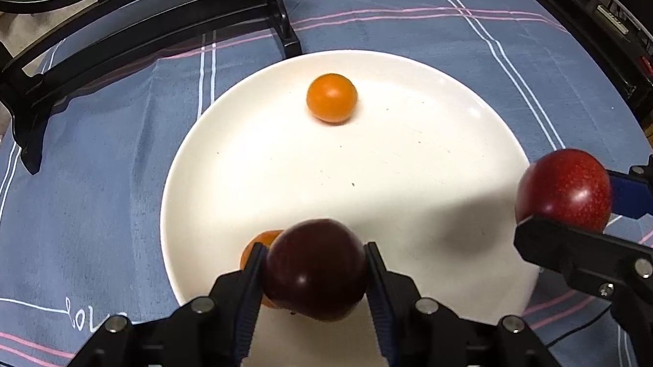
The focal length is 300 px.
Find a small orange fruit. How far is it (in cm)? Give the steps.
Pixel: (331, 98)
Opposite edges: (308, 90), (355, 105)
Size in the image = sqrt((355 - 308)**2 + (105 - 90)**2) = 49 px
Actual size ~ 3.7 cm
Distance from the camera = focal length * actual size / size in the image = 300 * 3.7 / 49 = 22.7 cm
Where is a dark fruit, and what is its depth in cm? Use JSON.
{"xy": [317, 262], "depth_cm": 9.3}
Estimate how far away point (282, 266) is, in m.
0.094
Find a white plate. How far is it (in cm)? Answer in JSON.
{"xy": [422, 173], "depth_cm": 20.8}
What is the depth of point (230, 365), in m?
0.064
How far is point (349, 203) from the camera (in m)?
0.200
